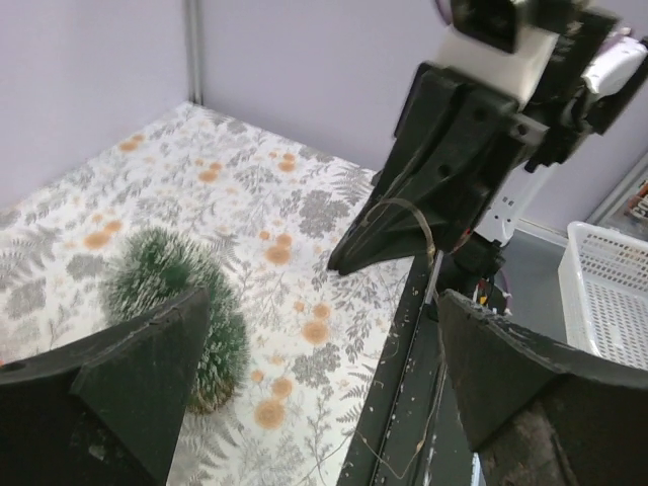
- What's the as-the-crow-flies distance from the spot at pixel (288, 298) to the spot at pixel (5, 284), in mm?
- Between the spot at pixel (288, 298) and the spot at pixel (5, 284), the distance is 431 mm.
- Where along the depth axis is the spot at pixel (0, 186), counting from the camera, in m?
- Relative to the camera, the spot at pixel (0, 186) sits at a depth of 0.671 m.
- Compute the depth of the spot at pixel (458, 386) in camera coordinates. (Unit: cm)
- The z-distance from the camera to the spot at pixel (458, 386) is 12.5 cm.
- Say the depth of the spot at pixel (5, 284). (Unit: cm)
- Seen from the camera, the spot at pixel (5, 284) lies at a depth of 59.4 cm.
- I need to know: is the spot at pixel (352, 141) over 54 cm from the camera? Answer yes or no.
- Yes
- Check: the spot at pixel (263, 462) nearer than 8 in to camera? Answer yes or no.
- No
